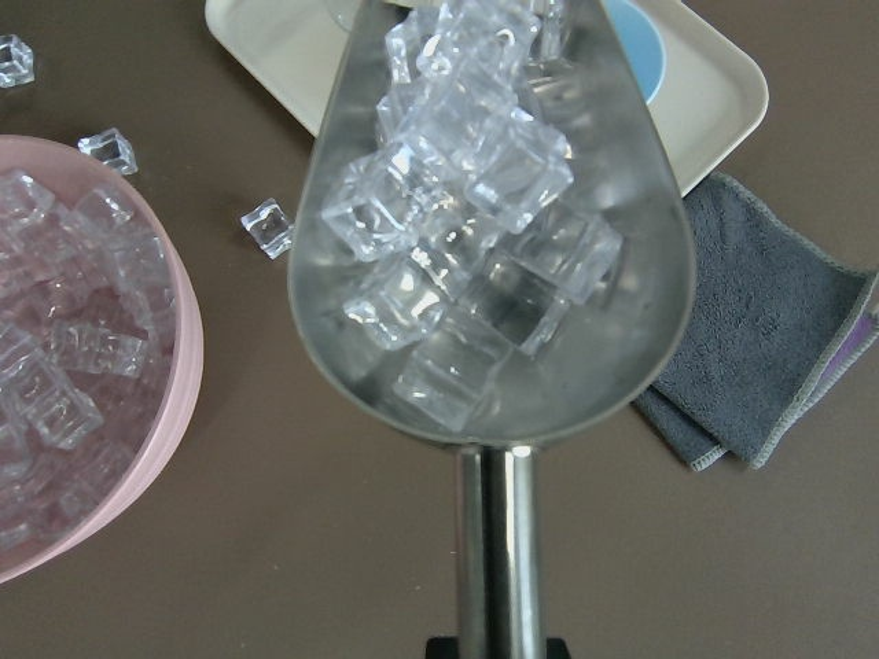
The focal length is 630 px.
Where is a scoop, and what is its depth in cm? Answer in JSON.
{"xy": [495, 273], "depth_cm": 17.1}
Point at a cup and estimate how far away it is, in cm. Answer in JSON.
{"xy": [633, 41], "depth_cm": 35.8}
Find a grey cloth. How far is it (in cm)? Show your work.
Position in the image: (771, 331)
Endpoints: (670, 447), (802, 236)
Size in the image = sqrt((802 - 670)**2 + (447 - 236)**2) = 249 px
Real size ~ 14.5 cm
Depth = focal length * real size / size in the image = 630 * 14.5 / 249 = 36.7 cm
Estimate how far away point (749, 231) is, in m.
0.36
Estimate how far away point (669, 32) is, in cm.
39.7
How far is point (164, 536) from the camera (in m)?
0.34
